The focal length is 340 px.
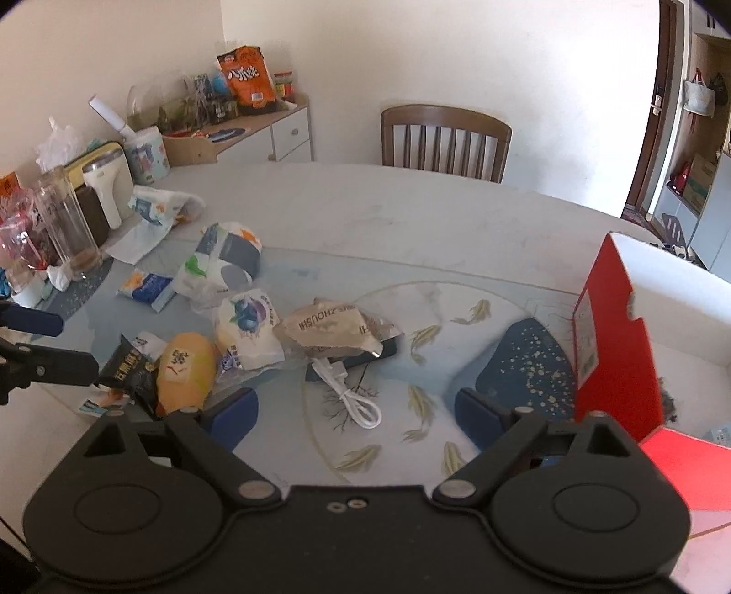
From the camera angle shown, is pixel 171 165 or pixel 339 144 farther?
pixel 339 144

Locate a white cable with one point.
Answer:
(352, 397)

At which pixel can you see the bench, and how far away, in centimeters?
[411, 219], 46.8 centimeters

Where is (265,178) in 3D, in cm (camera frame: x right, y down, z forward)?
(-17.6, -25.8, 60.3)

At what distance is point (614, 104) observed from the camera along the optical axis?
777mm

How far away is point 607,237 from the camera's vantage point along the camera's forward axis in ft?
0.819

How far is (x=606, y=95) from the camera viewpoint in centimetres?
77.1

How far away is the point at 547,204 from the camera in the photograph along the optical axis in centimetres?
51.9

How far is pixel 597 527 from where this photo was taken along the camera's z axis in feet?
0.122

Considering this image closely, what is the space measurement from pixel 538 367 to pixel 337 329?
0.190 metres

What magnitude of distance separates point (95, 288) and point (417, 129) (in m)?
1.106

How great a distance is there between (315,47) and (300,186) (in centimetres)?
83.3

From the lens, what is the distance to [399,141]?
1.126 metres

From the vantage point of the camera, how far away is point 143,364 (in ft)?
0.816

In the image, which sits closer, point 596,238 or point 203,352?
point 203,352

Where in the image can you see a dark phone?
[384, 349]

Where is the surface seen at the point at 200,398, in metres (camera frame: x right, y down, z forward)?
(-0.121, 0.066, 0.240)

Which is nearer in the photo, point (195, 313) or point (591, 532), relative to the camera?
point (591, 532)

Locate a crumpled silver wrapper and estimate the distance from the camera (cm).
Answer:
(329, 329), 24.3 cm

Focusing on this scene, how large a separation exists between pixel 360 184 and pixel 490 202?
0.221 metres

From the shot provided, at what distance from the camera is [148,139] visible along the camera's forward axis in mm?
602

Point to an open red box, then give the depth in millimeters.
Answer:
(612, 333), 210 millimeters
